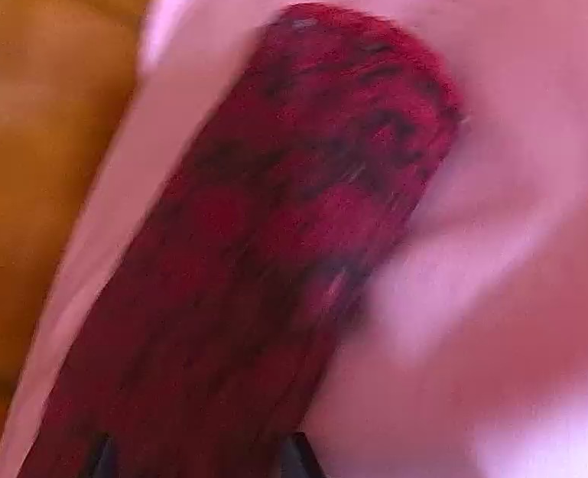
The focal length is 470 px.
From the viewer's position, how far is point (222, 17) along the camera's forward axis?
0.302 m

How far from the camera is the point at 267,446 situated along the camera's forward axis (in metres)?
0.129

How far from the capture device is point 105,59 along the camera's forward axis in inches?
15.55

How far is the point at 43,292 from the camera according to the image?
0.391m

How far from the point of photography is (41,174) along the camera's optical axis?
1.223ft

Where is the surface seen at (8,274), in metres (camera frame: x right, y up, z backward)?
(-0.254, -0.024, -0.367)

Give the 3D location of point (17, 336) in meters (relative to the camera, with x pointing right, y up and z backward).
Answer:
(-0.257, -0.085, -0.381)

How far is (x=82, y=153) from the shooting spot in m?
0.395

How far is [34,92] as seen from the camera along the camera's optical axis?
0.356m

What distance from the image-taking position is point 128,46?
1.332ft

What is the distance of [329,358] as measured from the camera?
13.5 cm
